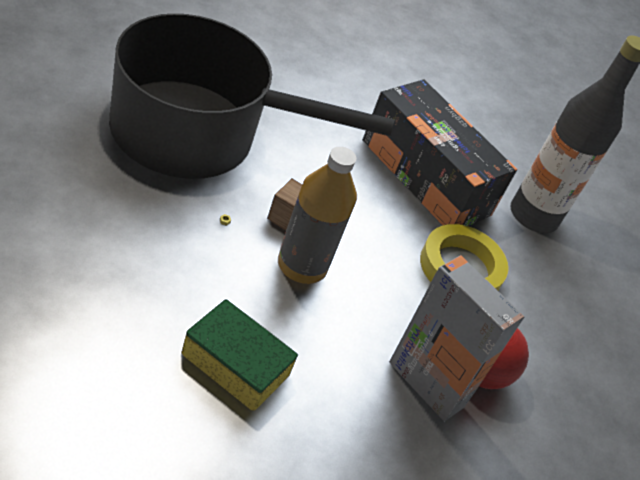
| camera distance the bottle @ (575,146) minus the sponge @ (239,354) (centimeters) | 22 |
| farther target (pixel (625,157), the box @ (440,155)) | pixel (625,157) |
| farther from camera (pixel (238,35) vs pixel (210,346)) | pixel (238,35) |
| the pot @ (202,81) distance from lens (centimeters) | 134 |
